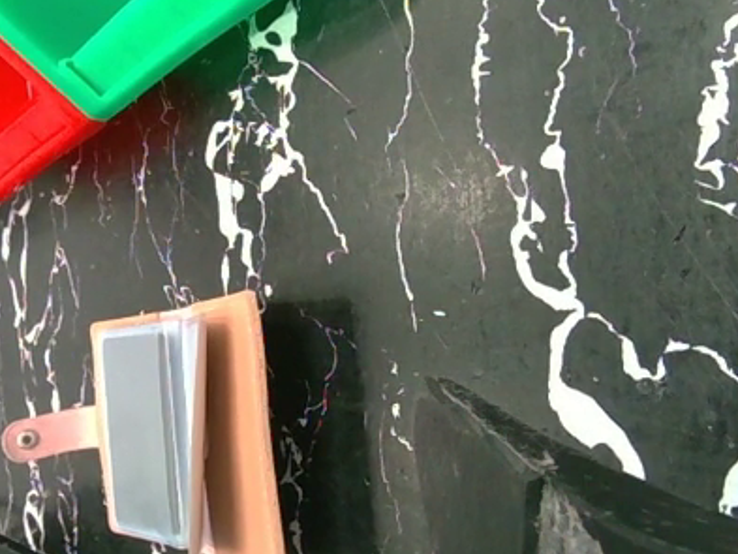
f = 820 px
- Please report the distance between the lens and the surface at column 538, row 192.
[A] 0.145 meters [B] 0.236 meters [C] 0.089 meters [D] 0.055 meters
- [B]
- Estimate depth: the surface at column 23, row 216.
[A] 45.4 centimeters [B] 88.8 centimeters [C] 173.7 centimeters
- [A]
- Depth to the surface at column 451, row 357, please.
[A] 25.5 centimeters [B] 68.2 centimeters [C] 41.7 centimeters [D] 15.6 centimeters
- [A]
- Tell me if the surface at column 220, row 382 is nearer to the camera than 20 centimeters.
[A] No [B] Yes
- [A]
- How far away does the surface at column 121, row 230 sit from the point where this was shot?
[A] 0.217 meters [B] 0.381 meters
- [B]
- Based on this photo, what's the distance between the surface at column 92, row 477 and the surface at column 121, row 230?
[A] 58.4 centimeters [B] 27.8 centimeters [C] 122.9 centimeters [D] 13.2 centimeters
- [D]
